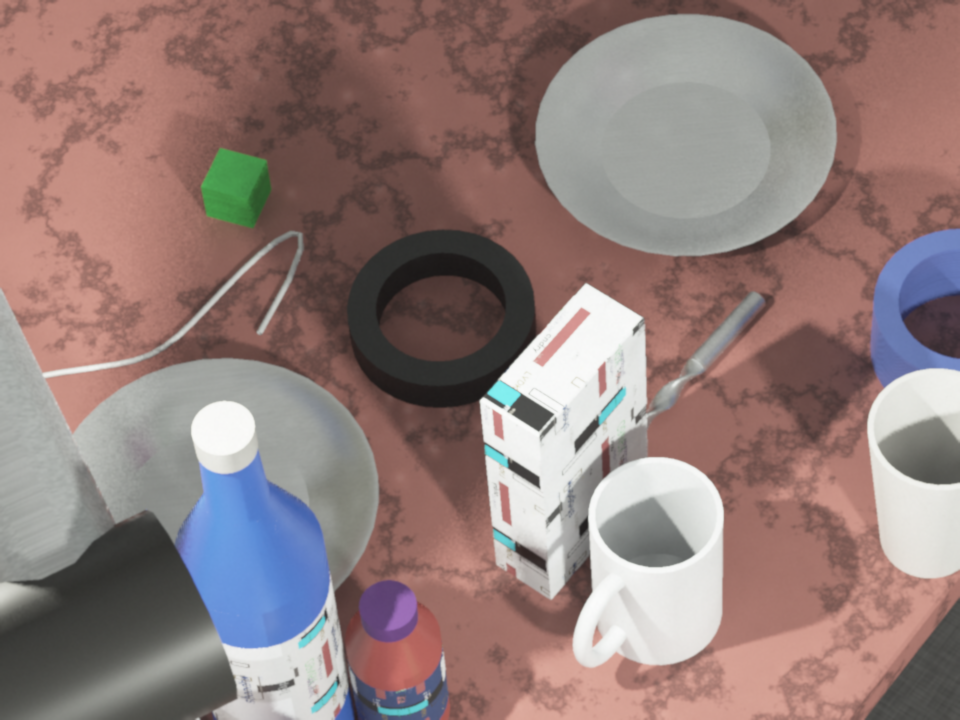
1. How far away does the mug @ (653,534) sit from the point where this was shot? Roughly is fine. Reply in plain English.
From the look of it, the mug @ (653,534) is 2.0 meters from the camera.
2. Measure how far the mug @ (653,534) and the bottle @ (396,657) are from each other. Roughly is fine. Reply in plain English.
The segment joining the mug @ (653,534) and the bottle @ (396,657) has a length of 0.2 meters.
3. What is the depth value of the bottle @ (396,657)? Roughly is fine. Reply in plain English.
The range from the camera to the bottle @ (396,657) is 1.8 meters.
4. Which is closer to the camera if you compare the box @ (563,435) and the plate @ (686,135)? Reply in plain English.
Of the box @ (563,435) and the plate @ (686,135), the lower depth value goes to the box.
